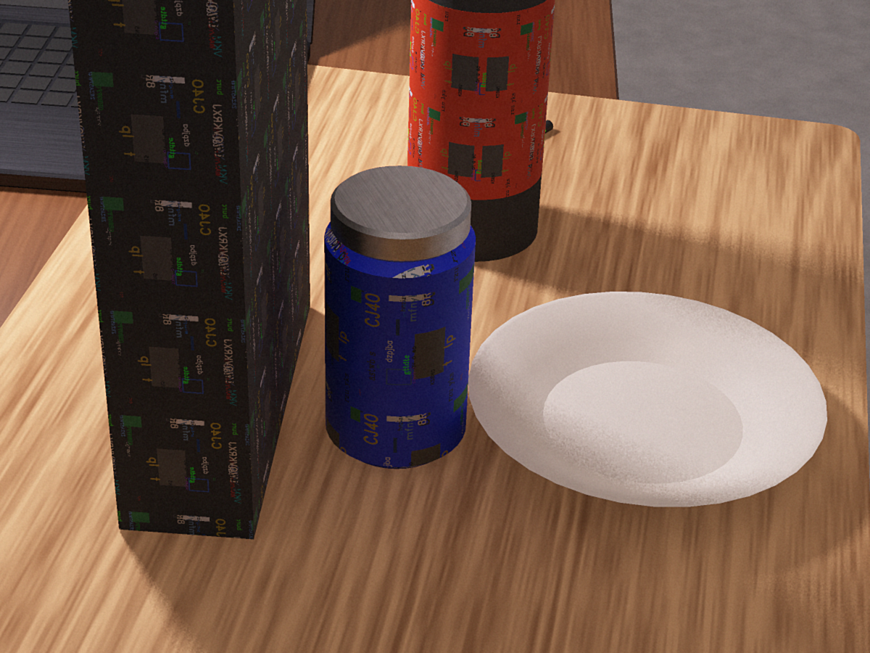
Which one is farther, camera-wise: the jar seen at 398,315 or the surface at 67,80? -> The surface at 67,80.
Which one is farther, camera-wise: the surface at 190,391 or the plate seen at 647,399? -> The plate seen at 647,399.
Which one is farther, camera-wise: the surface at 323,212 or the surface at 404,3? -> The surface at 404,3.
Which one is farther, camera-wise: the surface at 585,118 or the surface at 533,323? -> The surface at 585,118.
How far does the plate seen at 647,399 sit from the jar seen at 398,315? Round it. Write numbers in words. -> Sixteen centimetres.
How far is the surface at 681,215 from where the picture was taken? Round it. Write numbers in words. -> One hundred two centimetres.
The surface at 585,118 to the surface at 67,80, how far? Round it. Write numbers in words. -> Thirty-three centimetres.
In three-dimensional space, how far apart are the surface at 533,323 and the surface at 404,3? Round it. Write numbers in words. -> Forty-four centimetres.
